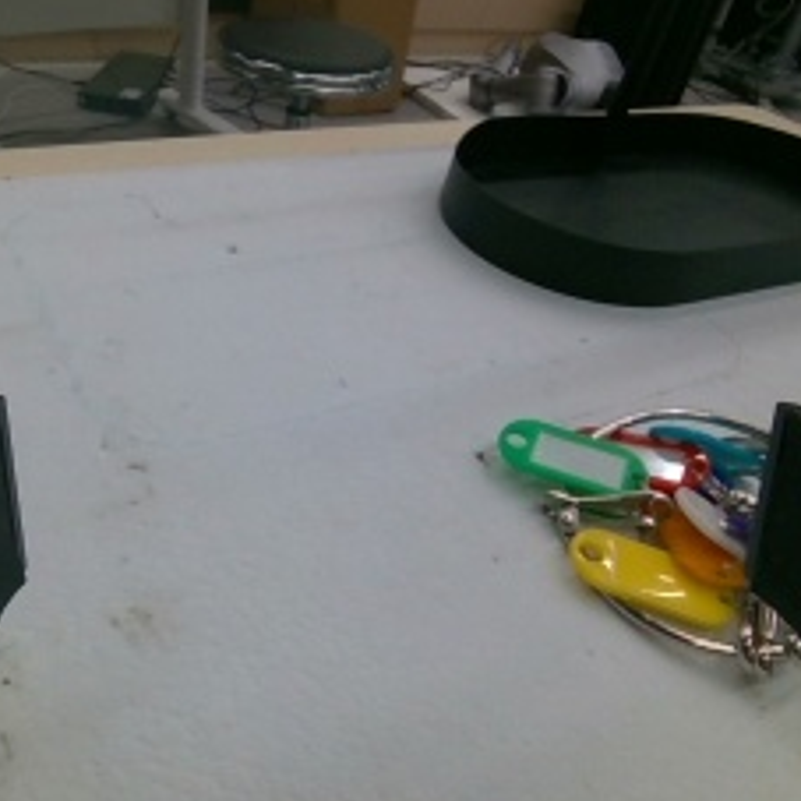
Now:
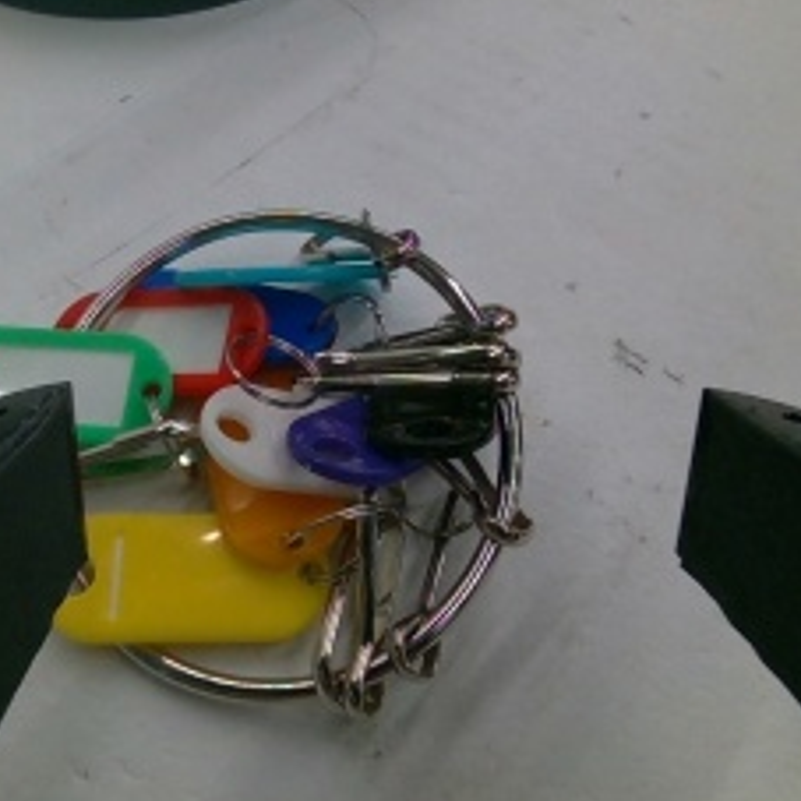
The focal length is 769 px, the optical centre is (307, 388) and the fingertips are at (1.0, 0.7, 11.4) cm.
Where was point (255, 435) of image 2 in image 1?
[706, 516]
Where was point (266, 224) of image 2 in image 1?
[696, 420]
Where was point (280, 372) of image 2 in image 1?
[713, 491]
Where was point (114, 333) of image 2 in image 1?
[617, 445]
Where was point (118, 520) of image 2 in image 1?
[607, 534]
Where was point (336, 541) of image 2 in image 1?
[746, 585]
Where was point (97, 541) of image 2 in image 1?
[597, 540]
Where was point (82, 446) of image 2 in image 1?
[594, 493]
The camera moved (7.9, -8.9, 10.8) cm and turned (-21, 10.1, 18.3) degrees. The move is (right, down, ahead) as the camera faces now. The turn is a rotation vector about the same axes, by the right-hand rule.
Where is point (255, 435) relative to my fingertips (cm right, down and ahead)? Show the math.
Match in image 1: (706, 516)
Lens distortion: small
Without the rotation = (706, 516) rotated by (21, -10.1, -18.3) degrees = (532, 129)
Shift in y = 129 − 435 = -306 px
Pixels from centre = 129 − 388 = -259 px
Depth = (focal length × move down − pixels from centre × move ahead) ÷ shift = (769 × (-8.9) − (-259) × 10.8) ÷ (-306) = (-6844.1 − (-2797.2)) ÷ (-306) = -4046.9 ÷ (-306) = 13.2 cm
Right of the camera = (x − centre x) × depth ÷ focal length = (255 − 307) × 13.2 ÷ 769 = -0.9 cm
Down from the camera = (y − centre y) × depth ÷ focal length = (435 − 388) × 13.2 ÷ 769 = 0.8 cm
Offset = (right, down, depth) − fingertips = (-0.9, 0.8, 13.2) − (1.0, 0.7, 11.4) = (-1.9, 0.1, 1.8) cm
Is that point where the fingertips would close? no
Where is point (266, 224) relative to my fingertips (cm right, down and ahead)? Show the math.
Match in image 1: (696, 420)
Lens distortion: small
Without the rotation = (696, 420) rotated by (21, -10.1, -18.3) degrees = (508, 34)
Shift in x = 508 − 266 = 242 px
Pixels from centre = 508 − 307 = 201 px
Depth = (focal length × move right − pixels from centre × move ahead) ÷ shift = (769 × 7.9 − 201 × 10.8) ÷ 242 = (6075.1 − 2170.8) ÷ 242 = 3904.3 ÷ 242 = 16.1 cm
Right of the camera = (x − centre x) × depth ÷ focal length = (266 − 307) × 16.1 ÷ 769 = -0.9 cm
Down from the camera = (y − centre y) × depth ÷ focal length = (224 − 388) × 16.1 ÷ 769 = -3.4 cm
Offset = (right, down, depth) − fingertips = (-0.9, -3.4, 16.1) − (1.0, 0.7, 11.4) = (-1.9, -4.1, 4.7) cm
Is that point where the fingertips would close? no
